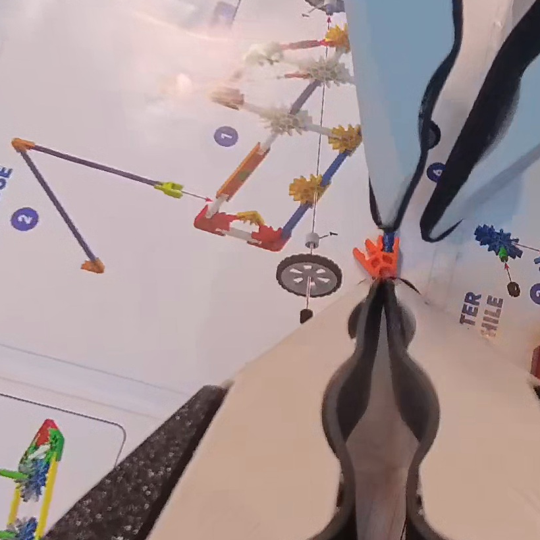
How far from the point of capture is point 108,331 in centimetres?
15.4

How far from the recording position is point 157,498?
0.253 ft

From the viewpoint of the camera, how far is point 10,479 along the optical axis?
142mm

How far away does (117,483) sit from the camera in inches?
3.19

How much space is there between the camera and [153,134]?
0.572ft

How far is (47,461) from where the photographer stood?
0.470 ft

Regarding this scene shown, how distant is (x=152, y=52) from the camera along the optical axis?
184 mm

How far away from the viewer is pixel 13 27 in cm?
18.8
